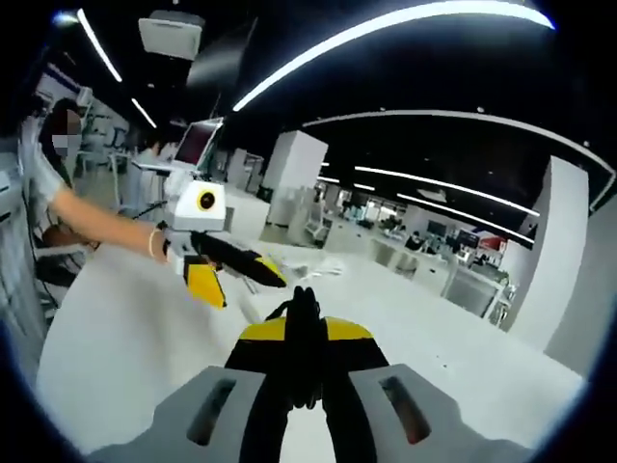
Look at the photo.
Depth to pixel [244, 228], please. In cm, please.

215.5 cm

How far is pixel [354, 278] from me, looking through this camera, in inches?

26.9 in

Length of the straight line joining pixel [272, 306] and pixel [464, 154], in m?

3.873 m

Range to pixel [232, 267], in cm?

22.7 cm

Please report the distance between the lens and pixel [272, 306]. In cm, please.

30.7 cm

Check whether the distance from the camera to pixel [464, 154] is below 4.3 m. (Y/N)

Y

